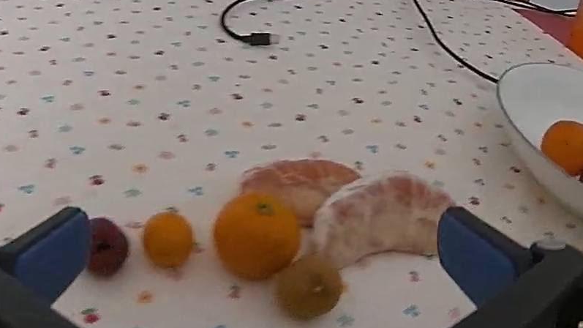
| estimated width of the small yellow-brown round fruit located at <311, 283> | 2.8 centimeters |
| true distance the dark reddish fruit located at <108, 243> to the plate located at <538, 94> | 34.3 centimeters |
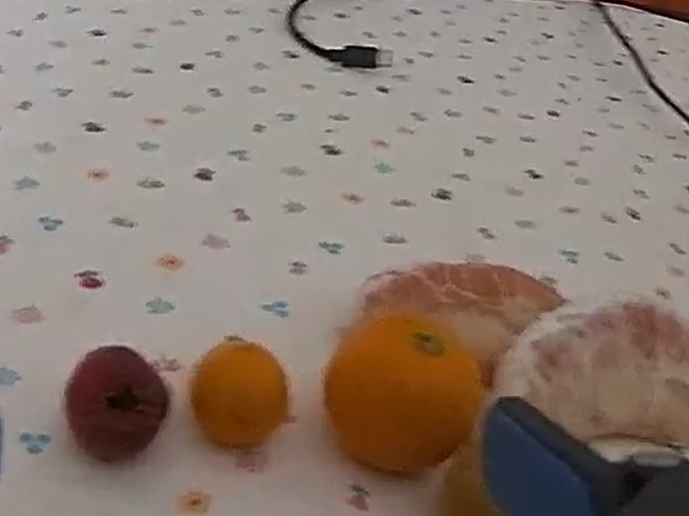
| estimated width of the dark red round fruit located at <118, 396> | 2.4 centimeters |
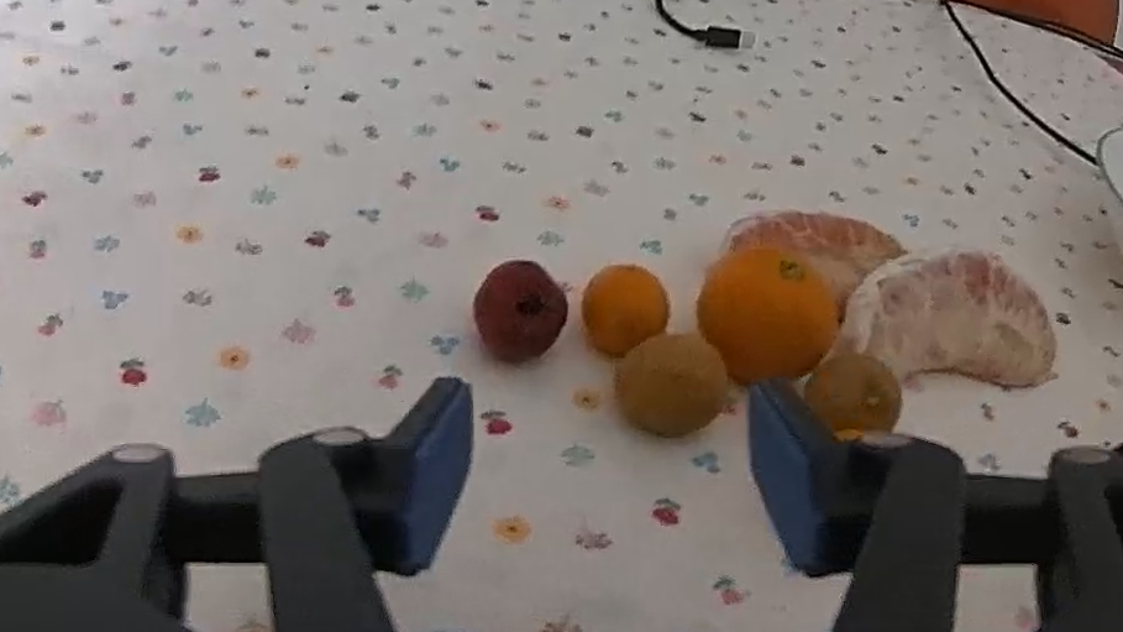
| estimated width of the dark red fruit located at <519, 306> | 2.3 centimeters |
